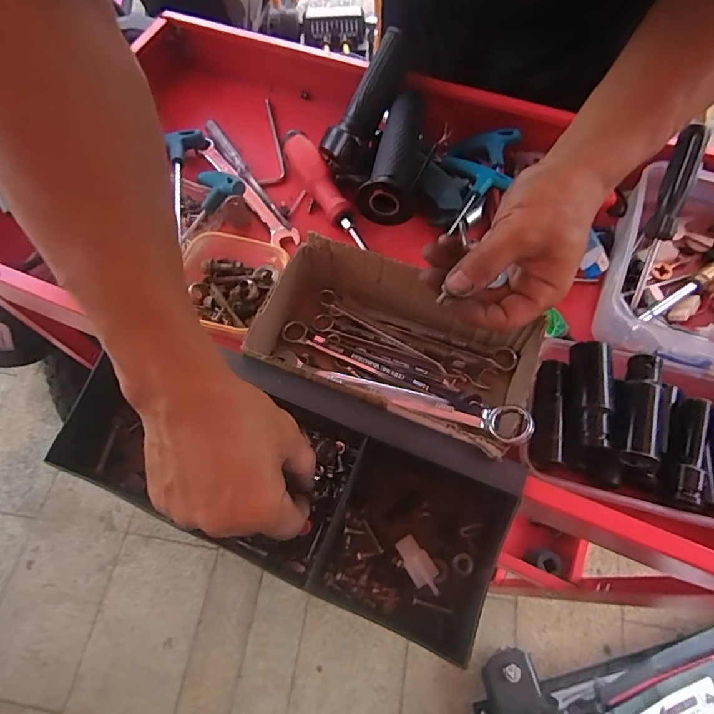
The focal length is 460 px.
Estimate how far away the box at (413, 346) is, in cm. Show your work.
Edge pixels: (259, 311), (534, 430)
True size across the line of sight ≈ 22.8 cm
Size in the image = √((534 − 259)² + (430 − 311)²) = 300 px
Distance from the camera = focal length × true size ÷ size in the image = 460 × 22.8 ÷ 300 = 35.0 cm
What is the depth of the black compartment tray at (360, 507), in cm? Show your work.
Edge pixels: (89, 375), (493, 572)
True size across the line of sight ≈ 31.0 cm
Size in the image = √((493 − 89)² + (572 − 375)²) = 449 px
Distance from the camera = focal length × true size ÷ size in the image = 460 × 31.0 ÷ 449 = 31.8 cm
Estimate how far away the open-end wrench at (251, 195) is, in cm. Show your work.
Edge pixels: (204, 150), (296, 245)
True size across the line of sight ≈ 13.2 cm
Size in the image = √((296 − 204)² + (245 − 150)²) = 132 px
Distance from the camera = focal length × true size ÷ size in the image = 460 × 13.2 ÷ 132 = 46.0 cm
